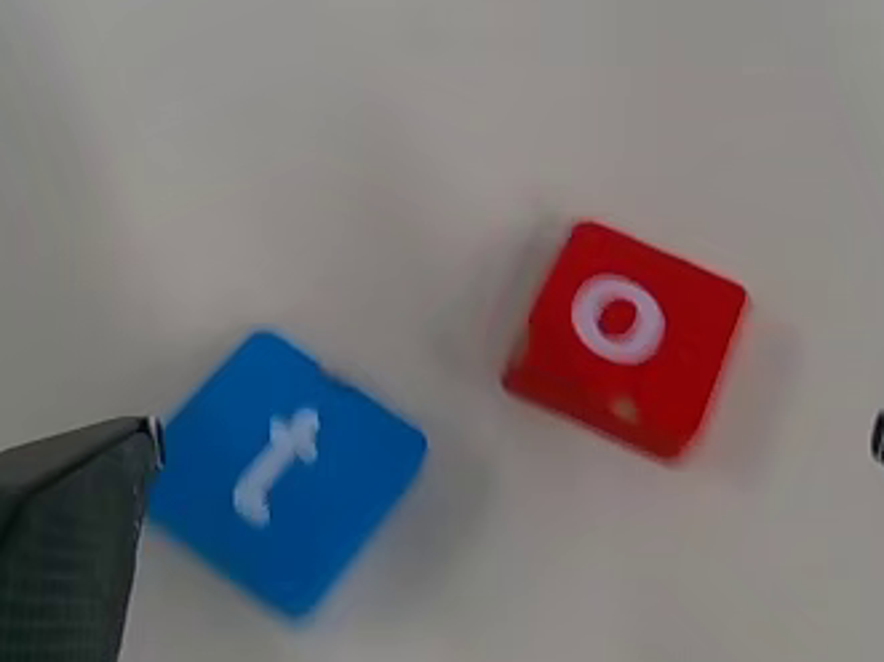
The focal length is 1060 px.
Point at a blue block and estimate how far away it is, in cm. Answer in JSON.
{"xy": [287, 460], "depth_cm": 15.7}
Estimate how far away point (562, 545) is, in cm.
16.6
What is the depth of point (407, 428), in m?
0.16
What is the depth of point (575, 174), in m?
0.20
